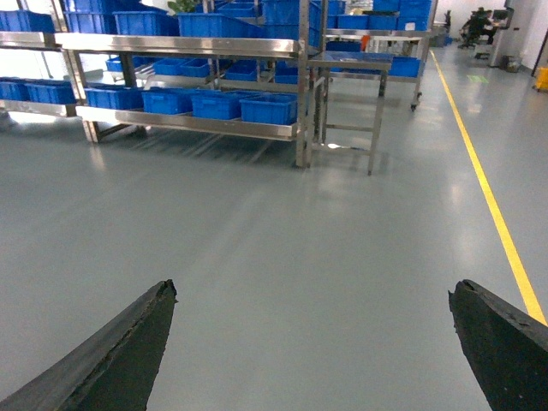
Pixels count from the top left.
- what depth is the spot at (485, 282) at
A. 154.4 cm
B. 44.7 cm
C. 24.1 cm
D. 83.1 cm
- A.
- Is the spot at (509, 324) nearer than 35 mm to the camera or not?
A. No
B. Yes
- A.
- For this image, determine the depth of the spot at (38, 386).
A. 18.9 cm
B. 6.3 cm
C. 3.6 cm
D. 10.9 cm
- B.
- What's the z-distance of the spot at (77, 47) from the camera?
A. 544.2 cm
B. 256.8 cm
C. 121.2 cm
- B.
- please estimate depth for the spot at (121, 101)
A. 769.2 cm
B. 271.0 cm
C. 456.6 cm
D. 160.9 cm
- B.
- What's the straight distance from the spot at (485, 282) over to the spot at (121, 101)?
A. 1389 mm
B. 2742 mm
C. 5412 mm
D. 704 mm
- B.
